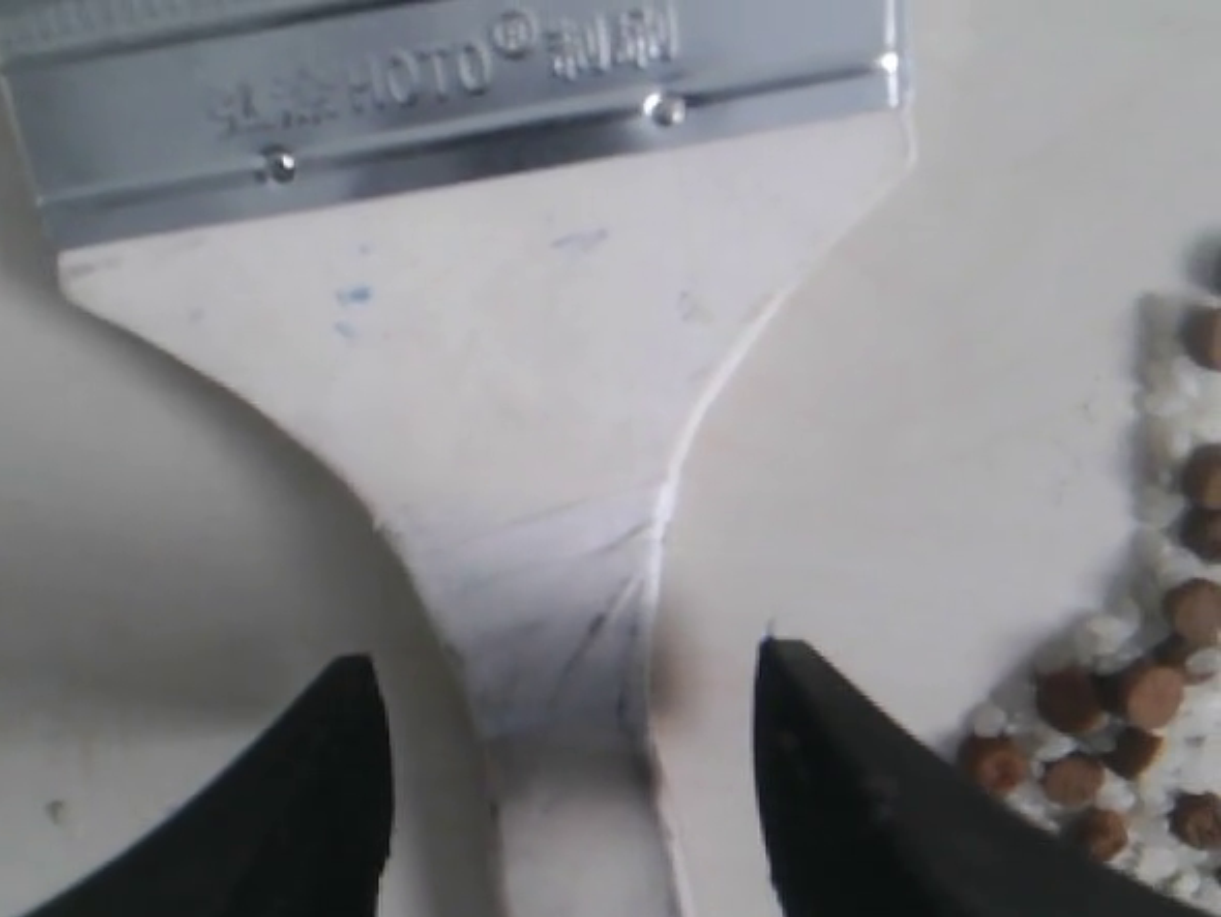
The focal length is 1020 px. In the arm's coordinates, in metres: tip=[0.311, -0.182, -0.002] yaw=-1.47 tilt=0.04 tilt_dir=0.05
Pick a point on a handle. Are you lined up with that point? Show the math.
Handle: pixel (559, 831)
Going straight down, the gripper lands at: (568, 711)
Offset right in the picture ~ -0.001 m
Offset up in the picture ~ -0.016 m
Picture right, in the arm's axes = (cos(yaw), sin(yaw)) = (cos(-1.47), sin(-1.47)) = (0.101, -0.995)
Picture up, in the arm's axes = (-sin(yaw), cos(yaw)) = (0.995, 0.101)
Move = offset right * picture right + offset up * picture up = -0.001 * (0.101, -0.995) + (-0.016) * (0.995, 0.101) = (-0.016, -0.001) m
New position = tip + move = (0.311, -0.182) + (-0.016, -0.001) = (0.295, -0.183) m
Length of the move = sqrt((-0.016)**2 + (-0.001)**2) = 0.016 m
Lined up (within 0.02 m)? 0.016 < 0.02, so yes
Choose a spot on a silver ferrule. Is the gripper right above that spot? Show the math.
Silver ferrule: pixel (458, 94)
Going straight down, the gripper lands at: (568, 711)
Offset right in the picture ~ -0.012 m
Offset up in the picture ~ 0.070 m
Picture right, in the arm's axes = (cos(yaw), sin(yaw)) = (cos(-1.47), sin(-1.47)) = (0.101, -0.995)
Picture up, in the arm's axes = (-sin(yaw), cos(yaw)) = (0.995, 0.101)
Move = offset right * picture right + offset up * picture up = -0.012 * (0.101, -0.995) + 0.070 * (0.995, 0.101) = (0.068, 0.019) m
New position = tip + move = (0.311, -0.182) + (0.068, 0.019) = (0.379, -0.163) m
Length of the move = sqrt(0.068**2 + 0.019**2) = 0.071 m
Lined up (within 0.02 m)? 0.071 >= 0.02, so no
